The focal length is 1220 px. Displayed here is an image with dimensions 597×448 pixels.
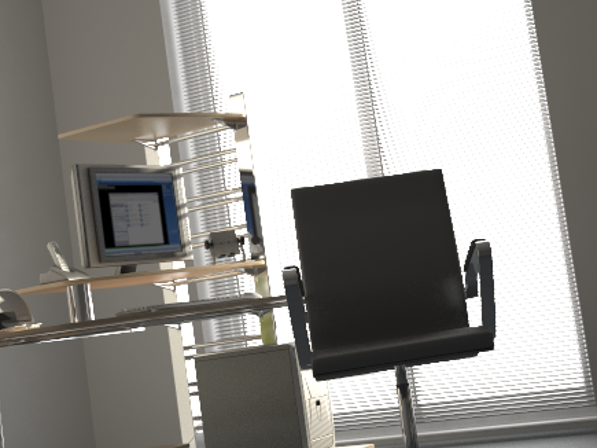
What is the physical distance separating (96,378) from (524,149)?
2630 millimetres

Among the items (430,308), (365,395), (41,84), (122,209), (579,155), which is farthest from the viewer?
(41,84)

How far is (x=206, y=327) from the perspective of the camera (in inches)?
242

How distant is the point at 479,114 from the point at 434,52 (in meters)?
0.37

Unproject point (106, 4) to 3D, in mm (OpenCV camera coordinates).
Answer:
(-990, -1141, 6459)

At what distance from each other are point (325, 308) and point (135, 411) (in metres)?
2.92

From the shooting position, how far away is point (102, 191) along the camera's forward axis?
14.9 feet

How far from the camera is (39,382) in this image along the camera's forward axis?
6301 millimetres

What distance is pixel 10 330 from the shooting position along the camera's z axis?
13.2ft

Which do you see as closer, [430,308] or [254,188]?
[430,308]

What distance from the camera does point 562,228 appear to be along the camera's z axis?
17.0 ft

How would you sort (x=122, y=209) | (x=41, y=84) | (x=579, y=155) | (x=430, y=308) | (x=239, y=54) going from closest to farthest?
(x=430, y=308) < (x=122, y=209) < (x=579, y=155) < (x=239, y=54) < (x=41, y=84)

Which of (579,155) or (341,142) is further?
(341,142)

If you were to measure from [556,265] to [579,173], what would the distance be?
41 cm

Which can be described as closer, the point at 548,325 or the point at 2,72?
the point at 548,325

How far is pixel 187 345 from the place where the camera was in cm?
509

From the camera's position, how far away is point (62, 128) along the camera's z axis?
665 cm

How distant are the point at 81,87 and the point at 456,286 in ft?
11.2

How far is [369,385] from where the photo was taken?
5.79m

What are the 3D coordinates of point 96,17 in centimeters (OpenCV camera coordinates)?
(-104, -108, 650)

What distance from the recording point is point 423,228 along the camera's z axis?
3753mm

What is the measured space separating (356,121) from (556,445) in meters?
1.88

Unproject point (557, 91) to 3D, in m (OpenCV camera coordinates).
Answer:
(1.09, -0.56, 5.01)
